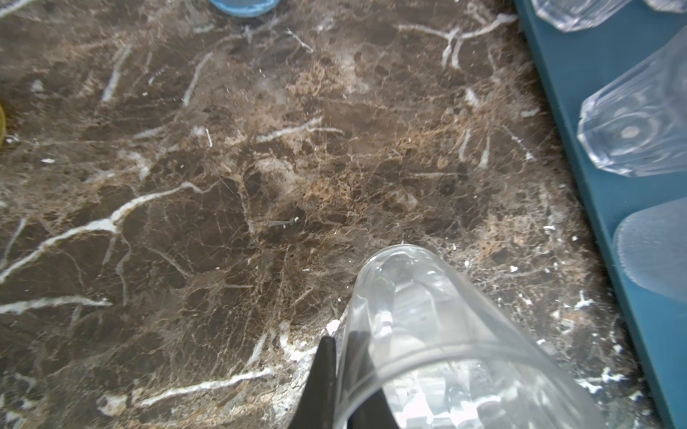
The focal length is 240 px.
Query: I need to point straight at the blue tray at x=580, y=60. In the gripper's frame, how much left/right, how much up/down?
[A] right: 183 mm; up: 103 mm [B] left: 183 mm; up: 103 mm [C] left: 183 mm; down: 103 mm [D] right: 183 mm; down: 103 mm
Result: [A] right: 183 mm; up: 103 mm
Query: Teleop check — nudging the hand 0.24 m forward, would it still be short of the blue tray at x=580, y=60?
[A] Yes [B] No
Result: [B] No
